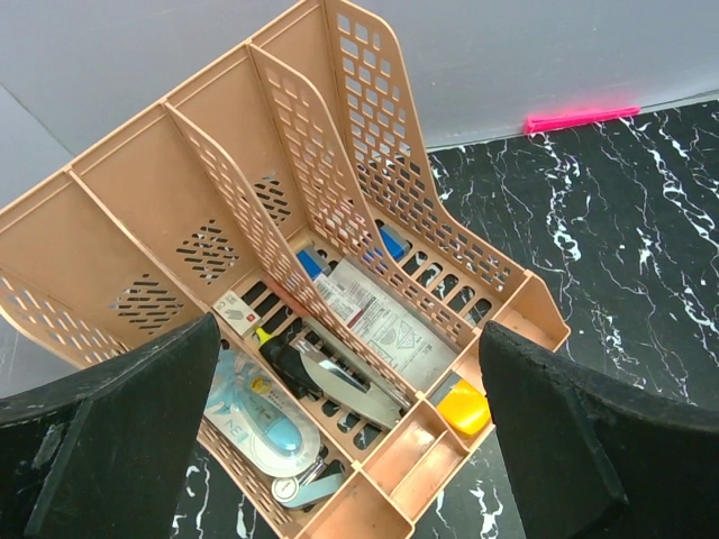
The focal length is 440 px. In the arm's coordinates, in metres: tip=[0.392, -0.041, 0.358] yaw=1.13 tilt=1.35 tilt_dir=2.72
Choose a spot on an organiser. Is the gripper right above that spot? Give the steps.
Organiser: pixel (288, 148)
Going straight down, the gripper lands at: (374, 442)
Error right in the image: about -0.076 m
Error up in the image: about 0.250 m
Image right, in the arm's axes = (cos(yaw), sin(yaw)) = (cos(1.13), sin(1.13)) = (0.427, 0.904)
Image up, in the arm's axes = (-sin(yaw), cos(yaw)) = (-0.904, 0.427)
Move = error right * image right + error up * image up = -0.076 * (0.427, 0.904) + 0.250 * (-0.904, 0.427) = (-0.258, 0.038) m
Goal = tip + move = (0.392, -0.041) + (-0.258, 0.038) = (0.134, -0.003) m
Distance to move = sqrt((-0.258)^2 + 0.038^2) = 0.261 m
Lined up (within 0.02 m)? 0.261 >= 0.02, so no
